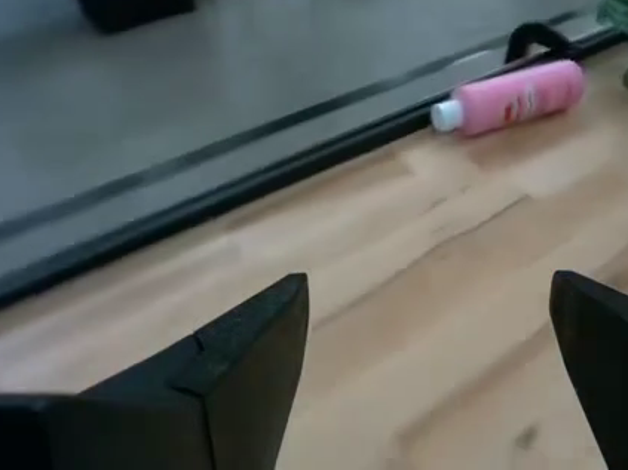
Prompt: Measure the gap from the fingertips to the pink paint bottle at pixel column 526, row 94. (in cm) Write numbers in words.
Response: forty-one centimetres

Prompt: In order to align with the white cap at pixel column 447, row 111, should the arm translate left or right?
Response: right

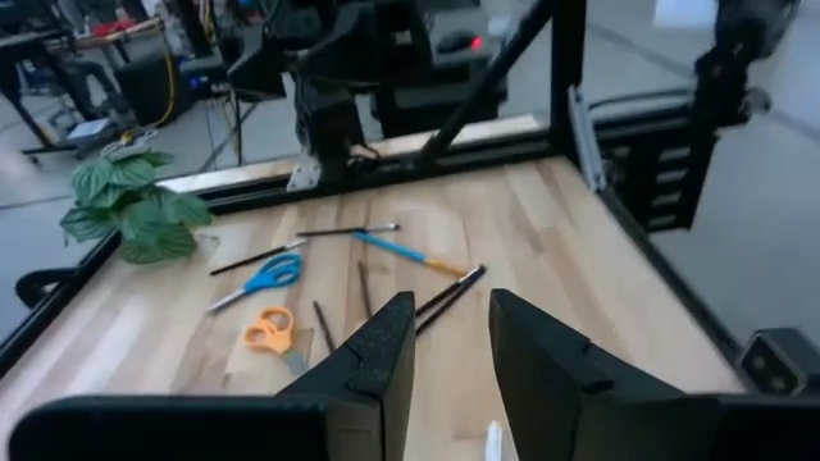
Prompt: Measure the gap from the fingertips to the orange scissors at pixel column 269, row 334. (in cm) Write numbers in words.
Response: thirty-eight centimetres

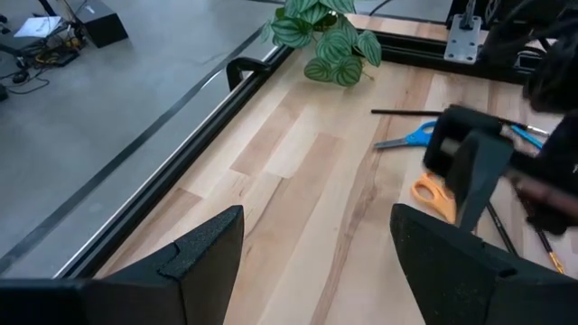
Prompt: Measure the gap from the fingertips to the orange scissors at pixel column 440, row 202. (in cm) Write numbers in words.
Response: twenty-eight centimetres

